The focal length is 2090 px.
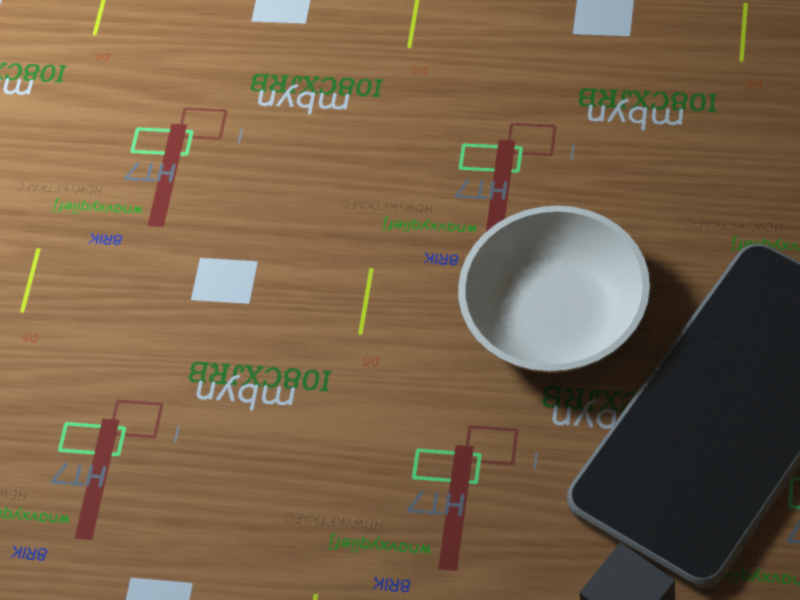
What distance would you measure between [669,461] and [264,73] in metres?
0.283

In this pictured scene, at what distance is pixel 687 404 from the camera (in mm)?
876

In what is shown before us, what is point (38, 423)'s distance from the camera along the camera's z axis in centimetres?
91.9

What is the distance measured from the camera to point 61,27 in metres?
1.029

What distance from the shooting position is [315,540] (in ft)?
2.869

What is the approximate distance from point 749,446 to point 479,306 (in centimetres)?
13.1

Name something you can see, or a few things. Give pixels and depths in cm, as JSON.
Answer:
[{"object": "bowl", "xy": [554, 288], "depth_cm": 91.7}]

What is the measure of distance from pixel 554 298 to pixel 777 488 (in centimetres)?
13.1

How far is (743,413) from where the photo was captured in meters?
0.871

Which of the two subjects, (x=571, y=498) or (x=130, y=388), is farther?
(x=130, y=388)

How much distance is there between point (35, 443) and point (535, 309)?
226 millimetres

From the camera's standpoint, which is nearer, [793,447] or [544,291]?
[793,447]

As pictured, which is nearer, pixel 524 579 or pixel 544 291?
pixel 524 579

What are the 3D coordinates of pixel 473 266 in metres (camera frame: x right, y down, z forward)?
(0.032, -0.015, 0.908)

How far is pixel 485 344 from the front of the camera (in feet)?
2.904

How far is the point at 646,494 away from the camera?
2.814 ft

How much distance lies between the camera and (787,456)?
85.9cm

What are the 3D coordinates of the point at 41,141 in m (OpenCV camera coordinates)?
(-0.171, -0.075, 0.996)
